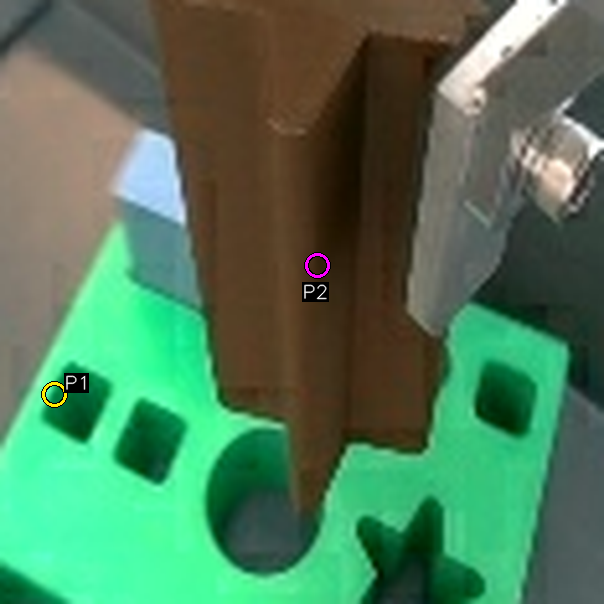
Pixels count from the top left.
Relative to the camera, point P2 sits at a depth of 13.0 cm.
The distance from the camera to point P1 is 38.1 cm.
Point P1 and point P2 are 28.1 cm apart.
